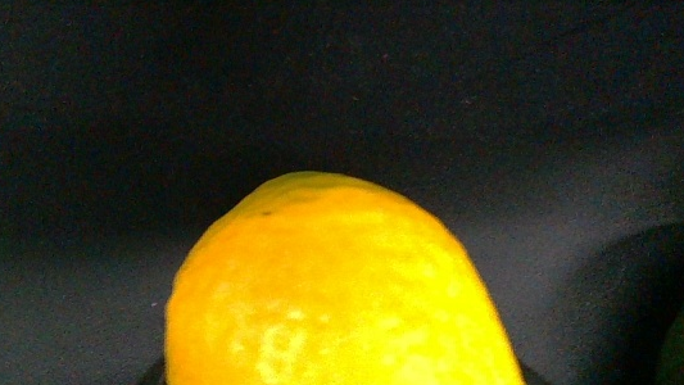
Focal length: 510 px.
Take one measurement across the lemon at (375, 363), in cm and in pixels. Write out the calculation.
Real span ≈ 5.1 cm
Endpoints: (166, 363), (516, 363)
Span in pixels = 516 - 166 = 350 px
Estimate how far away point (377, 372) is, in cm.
6.3
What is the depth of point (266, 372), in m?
0.065
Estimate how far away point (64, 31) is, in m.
0.132
